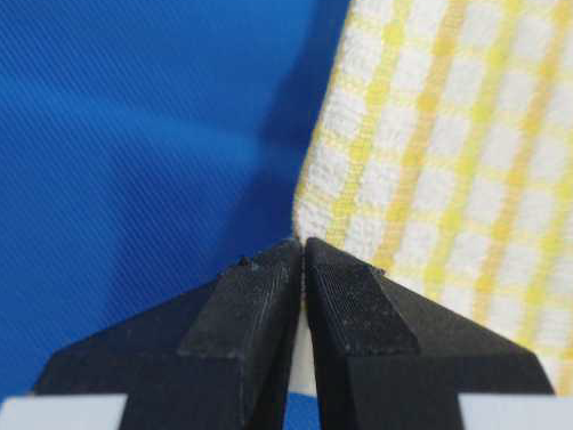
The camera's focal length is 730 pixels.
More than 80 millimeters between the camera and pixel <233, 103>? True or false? true
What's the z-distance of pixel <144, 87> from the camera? approx. 17.6 centimeters
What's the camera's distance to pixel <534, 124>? approx. 18.0 centimeters
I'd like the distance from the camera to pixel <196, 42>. approx. 17.5 centimeters
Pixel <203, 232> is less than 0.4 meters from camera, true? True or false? true
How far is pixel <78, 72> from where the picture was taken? approx. 17.5 centimeters
